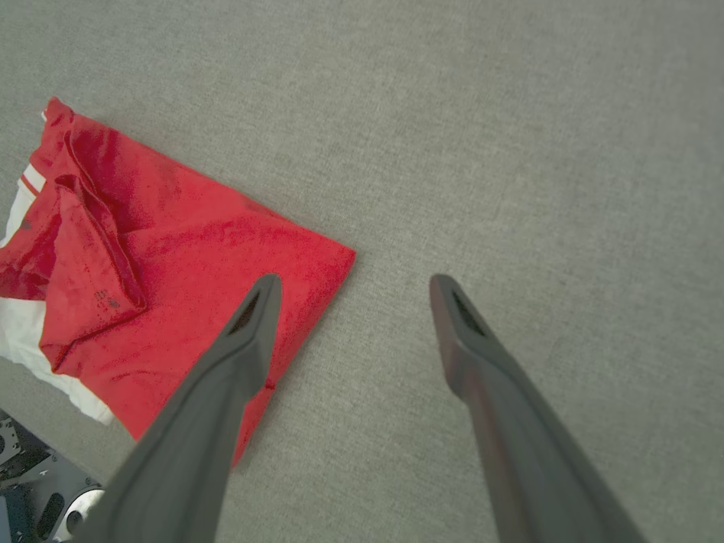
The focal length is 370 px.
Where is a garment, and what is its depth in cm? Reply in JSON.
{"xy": [166, 274], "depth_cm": 21.9}
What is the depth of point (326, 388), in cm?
21.2
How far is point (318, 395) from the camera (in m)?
0.21
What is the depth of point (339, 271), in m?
0.21
